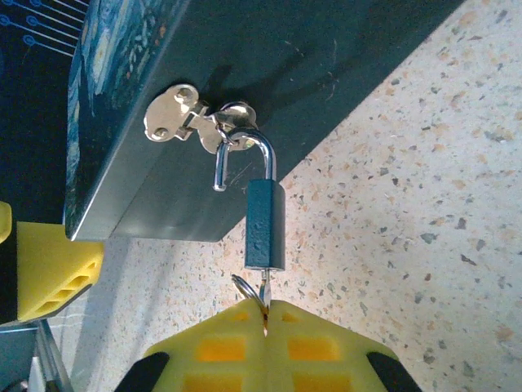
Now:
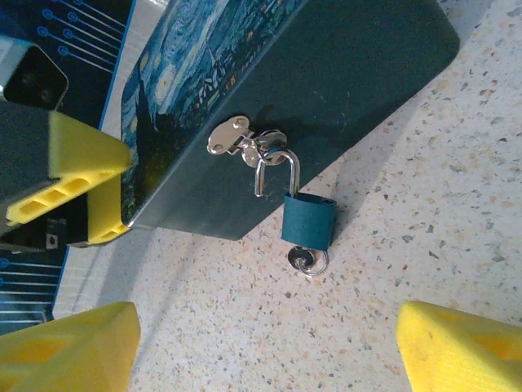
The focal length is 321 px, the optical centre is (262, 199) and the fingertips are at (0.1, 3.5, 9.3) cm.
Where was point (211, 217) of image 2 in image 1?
[177, 219]
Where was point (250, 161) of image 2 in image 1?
[211, 146]
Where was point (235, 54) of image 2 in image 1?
out of view
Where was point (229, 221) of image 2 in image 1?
[202, 222]
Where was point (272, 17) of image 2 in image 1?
out of view
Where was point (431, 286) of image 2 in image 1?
[467, 304]
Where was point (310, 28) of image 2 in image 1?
out of view
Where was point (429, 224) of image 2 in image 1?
[459, 217]
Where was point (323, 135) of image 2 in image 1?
[305, 104]
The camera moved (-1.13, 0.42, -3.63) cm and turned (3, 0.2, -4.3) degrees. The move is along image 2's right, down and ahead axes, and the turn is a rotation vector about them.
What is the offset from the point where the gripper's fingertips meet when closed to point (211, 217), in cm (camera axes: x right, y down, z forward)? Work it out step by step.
Match in image 1: (177, 219)
Lens distortion: small
Corrected for the turn = (177, 219) rotated by (-3, -0.2, 4.3) degrees = (174, 229)
Parallax in x = 174 − 211 = -37 px
Pixels from centre = 174 − 262 = -88 px
Depth = (focal length × move right − pixels from centre × move ahead) ÷ parallax = (321 × (-1.13) − (-88) × (-3.63)) ÷ (-37) = (-362.73 − 319.44) ÷ (-37) = -682.17 ÷ (-37) = 18.4 cm
Right of the camera = (x − centre x) × depth ÷ focal length = (211 − 262) × 18.4 ÷ 321 = -2.9 cm
Down from the camera = (y − centre y) × depth ÷ focal length = (217 − 199) × 18.4 ÷ 321 = 1.0 cm
From the fingertips = (right, down, depth) − fingertips = (-2.9, 1.0, 18.4) − (0.1, 3.5, 9.3) = (-3.0, -2.5, 9.1) cm
Between the fingers? no
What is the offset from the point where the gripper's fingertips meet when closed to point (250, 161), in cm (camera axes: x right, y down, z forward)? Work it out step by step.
Match in image 1: (211, 146)
Lens distortion: small
Corrected for the turn = (211, 146) rotated by (-3, -0.2, 4.3) degrees = (214, 159)
Parallax in x = 214 − 250 = -36 px
Pixels from centre = 214 − 262 = -48 px
Depth = (focal length × move right − pixels from centre × move ahead) ÷ parallax = (321 × (-1.13) − (-48) × (-3.63)) ÷ (-36) = (-362.73 − 174.24) ÷ (-36) = -536.97 ÷ (-36) = 14.9 cm
Right of the camera = (x − centre x) × depth ÷ focal length = (250 − 262) × 14.9 ÷ 321 = -0.6 cm
Down from the camera = (y − centre y) × depth ÷ focal length = (161 − 199) × 14.9 ÷ 321 = -1.8 cm
From the fingertips = (right, down, depth) − fingertips = (-0.6, -1.8, 14.9) − (0.1, 3.5, 9.3) = (-0.7, -5.3, 5.6) cm
Between the fingers? no
